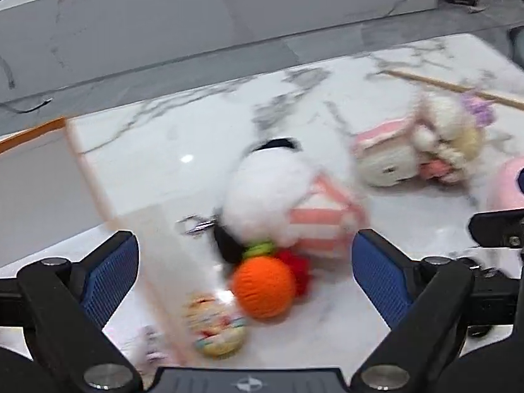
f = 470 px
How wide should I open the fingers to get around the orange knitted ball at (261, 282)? 3.9 cm.
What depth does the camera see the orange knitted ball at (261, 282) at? 29.2 cm.
